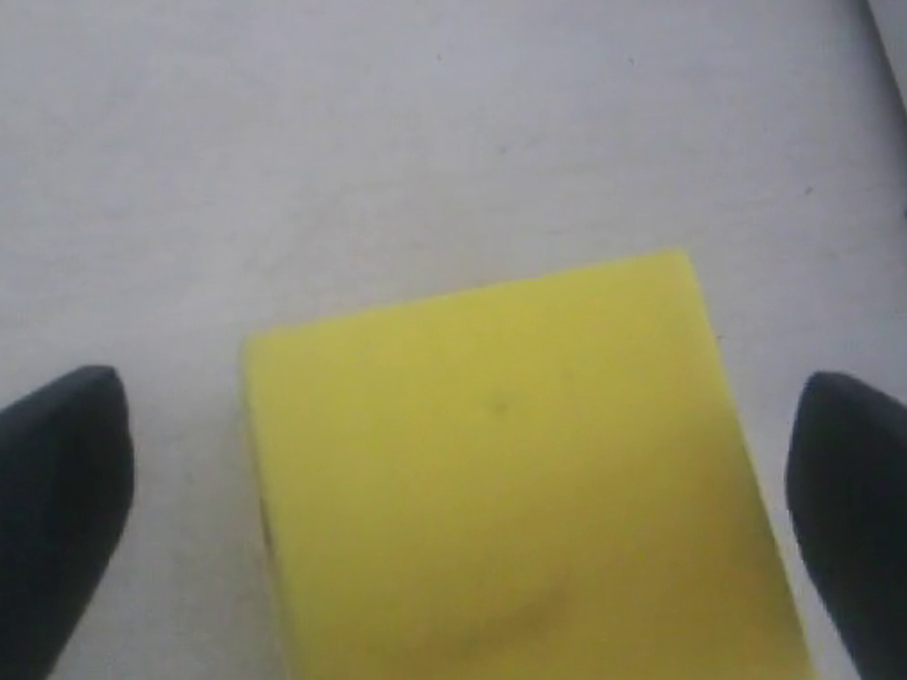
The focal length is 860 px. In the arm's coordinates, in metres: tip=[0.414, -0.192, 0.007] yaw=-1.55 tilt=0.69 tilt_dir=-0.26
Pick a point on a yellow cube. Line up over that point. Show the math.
Yellow cube: at (514, 509)
Spot straight below the gripper: (474, 443)
Offset right in the picture ~ 0.000 m
Offset up in the picture ~ -0.009 m
Picture right, in the arm's axes = (cos(yaw), sin(yaw)) = (cos(-1.55), sin(-1.55)) = (0.021, -1.000)
Picture up, in the arm's axes = (-sin(yaw), cos(yaw)) = (1.000, 0.021)
Move = offset right * picture right + offset up * picture up = 0.000 * (0.021, -1.000) + (-0.009) * (1.000, 0.021) = (-0.009, 0.000) m
New position = tip + move = (0.414, -0.192) + (-0.009, 0.000) = (0.405, -0.192) m
Distance to move = sqrt((-0.009)**2 + 0.000**2) = 0.009 m
Already lined up (within 0.02 m)? 0.009 < 0.02, so yes
